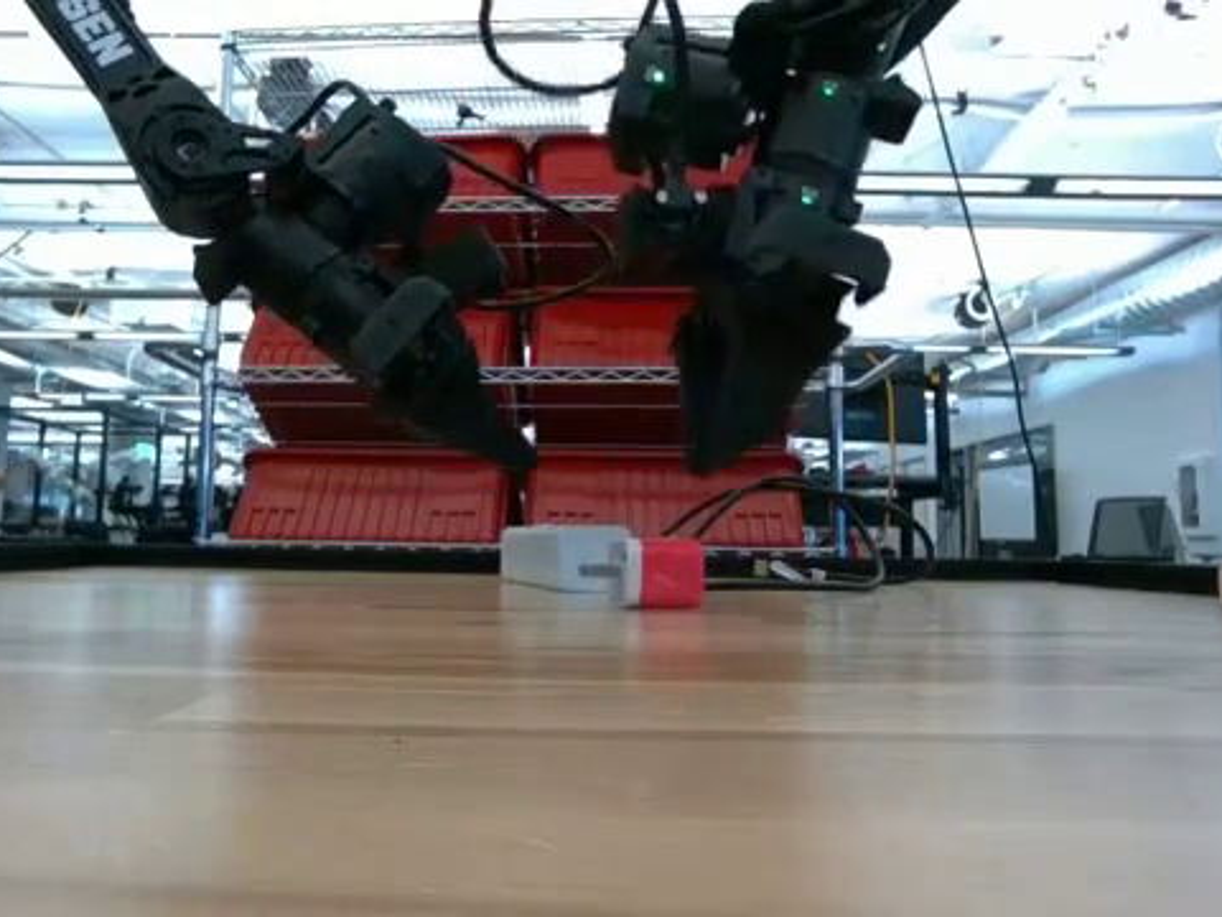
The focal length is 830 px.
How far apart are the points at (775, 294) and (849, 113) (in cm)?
12.0
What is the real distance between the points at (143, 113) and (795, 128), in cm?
33.4
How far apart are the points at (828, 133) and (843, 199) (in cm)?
3.3
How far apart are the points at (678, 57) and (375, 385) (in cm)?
22.9
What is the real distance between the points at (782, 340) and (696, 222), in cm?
6.7
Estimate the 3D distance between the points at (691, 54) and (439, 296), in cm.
18.6
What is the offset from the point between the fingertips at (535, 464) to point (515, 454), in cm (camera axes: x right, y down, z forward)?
-1.1, -0.6, -0.8
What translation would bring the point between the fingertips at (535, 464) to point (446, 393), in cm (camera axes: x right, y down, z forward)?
-4.9, -3.9, -1.2
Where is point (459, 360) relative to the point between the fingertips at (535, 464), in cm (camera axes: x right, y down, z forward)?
-4.0, -5.5, -3.2
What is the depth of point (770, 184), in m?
0.405
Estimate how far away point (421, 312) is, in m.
0.384
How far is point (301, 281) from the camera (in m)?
0.451
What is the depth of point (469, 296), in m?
0.484
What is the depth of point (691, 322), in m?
0.481
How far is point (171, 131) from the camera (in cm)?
42.9
